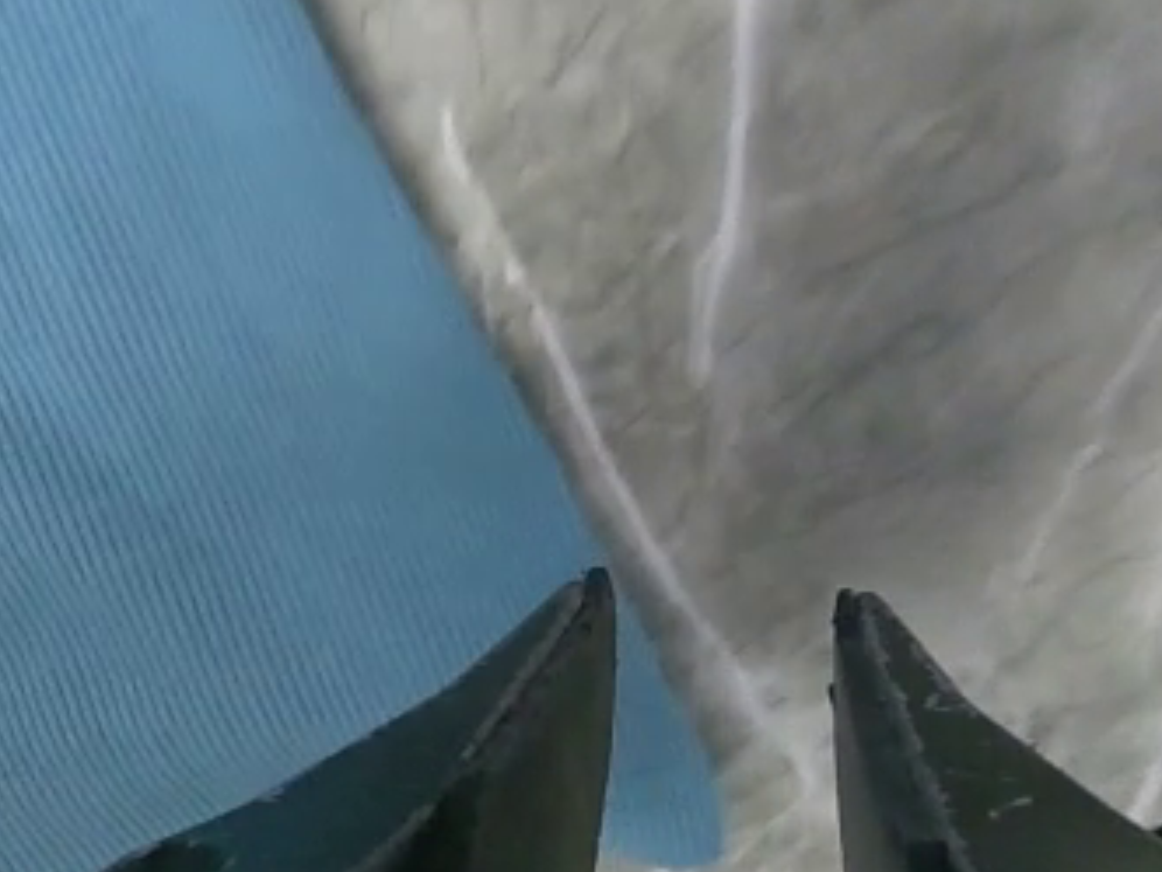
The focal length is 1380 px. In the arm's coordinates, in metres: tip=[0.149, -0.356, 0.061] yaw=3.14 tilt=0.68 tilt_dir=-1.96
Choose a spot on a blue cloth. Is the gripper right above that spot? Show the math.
Blue cloth: at (106, 464)
Going straight down, the gripper lands at: (636, 491)
Offset right in the image ≈ -0.069 m
Offset up in the image ≈ 0.008 m
Image right, in the arm's axes = (cos(yaw), sin(yaw)) = (cos(3.14), sin(3.14)) = (-1.000, 0.002)
Image up, in the arm's axes = (-sin(yaw), cos(yaw)) = (-0.002, -1.000)
Move = offset right · image right + offset up · image up = -0.069 · (-1.000, 0.002) + 0.008 · (-0.002, -1.000) = (0.069, -0.008) m
Goal = tip + move = (0.149, -0.356) + (0.069, -0.008) = (0.218, -0.364) m
Distance to move = √(0.069² + (-0.008)²) = 0.069 m
Lined up (within 0.02 m)? 0.069 ≥ 0.02, so no
